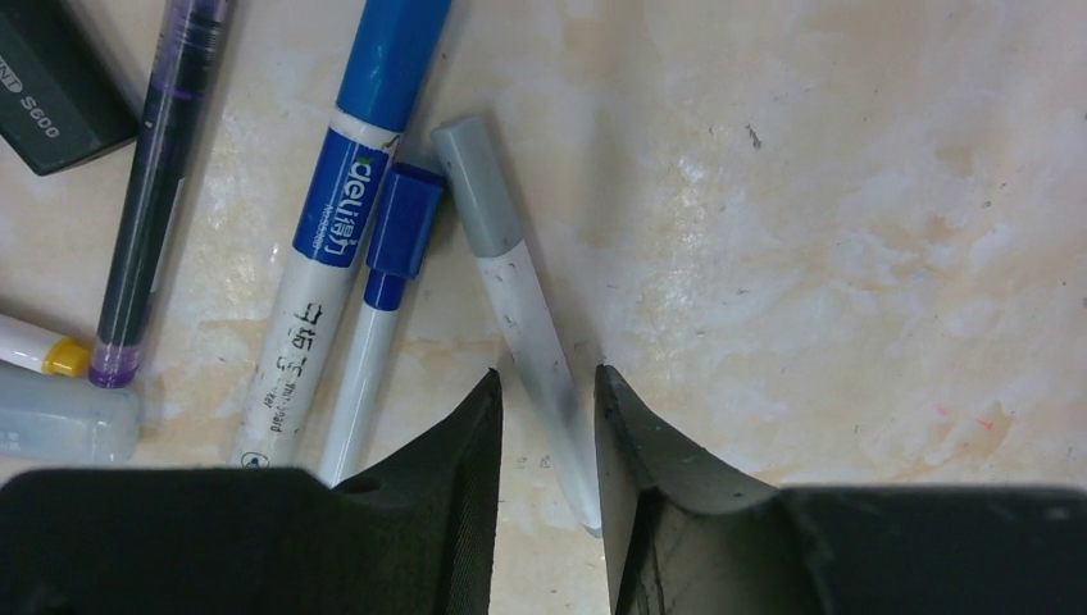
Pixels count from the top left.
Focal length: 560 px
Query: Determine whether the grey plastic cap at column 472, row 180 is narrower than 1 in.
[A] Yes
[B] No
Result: A
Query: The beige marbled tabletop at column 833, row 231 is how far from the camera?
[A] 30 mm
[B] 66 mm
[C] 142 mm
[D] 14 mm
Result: C
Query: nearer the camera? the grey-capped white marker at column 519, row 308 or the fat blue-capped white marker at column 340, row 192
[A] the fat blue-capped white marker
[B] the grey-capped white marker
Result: A
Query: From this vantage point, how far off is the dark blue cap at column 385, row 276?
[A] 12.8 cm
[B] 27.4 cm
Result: A
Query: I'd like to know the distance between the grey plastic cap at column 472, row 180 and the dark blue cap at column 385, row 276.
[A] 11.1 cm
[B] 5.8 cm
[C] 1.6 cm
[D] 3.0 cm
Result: D
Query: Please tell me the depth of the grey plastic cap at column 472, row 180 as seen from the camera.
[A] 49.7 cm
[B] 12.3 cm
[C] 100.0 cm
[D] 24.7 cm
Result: B
